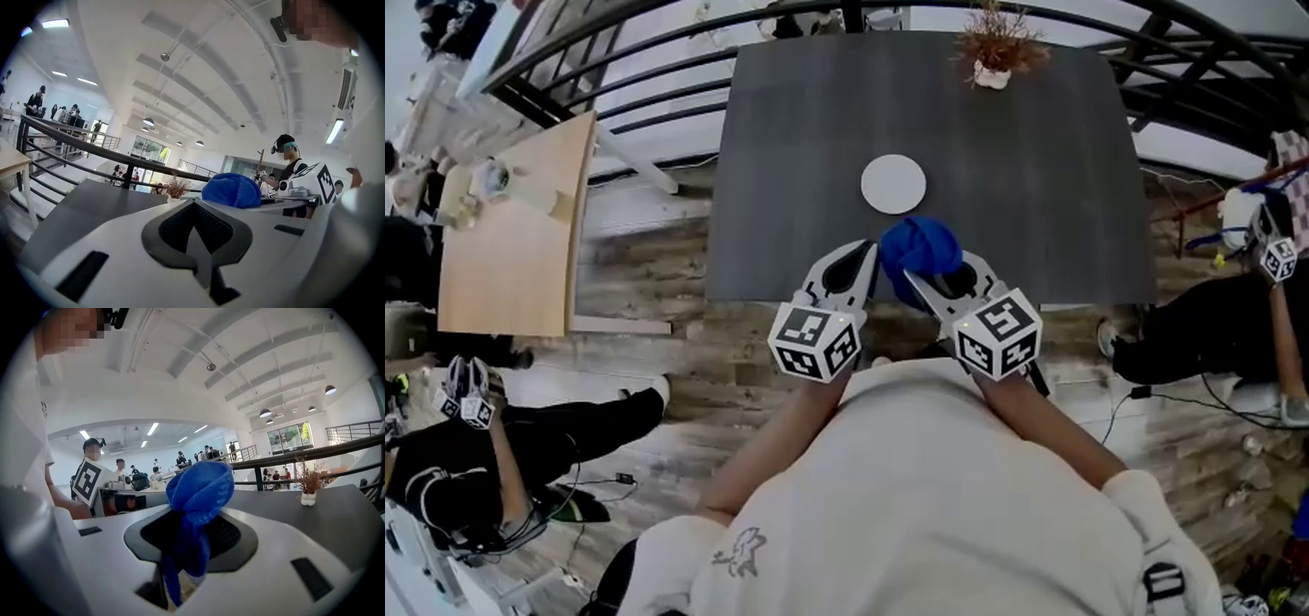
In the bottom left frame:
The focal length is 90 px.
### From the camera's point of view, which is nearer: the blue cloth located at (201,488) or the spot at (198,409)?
The blue cloth located at (201,488).

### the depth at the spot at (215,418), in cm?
316.5 centimeters.

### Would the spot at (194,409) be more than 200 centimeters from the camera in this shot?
Yes.

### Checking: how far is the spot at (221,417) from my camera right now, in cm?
344.1 centimeters.

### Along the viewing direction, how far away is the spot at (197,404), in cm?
262.7 centimeters.

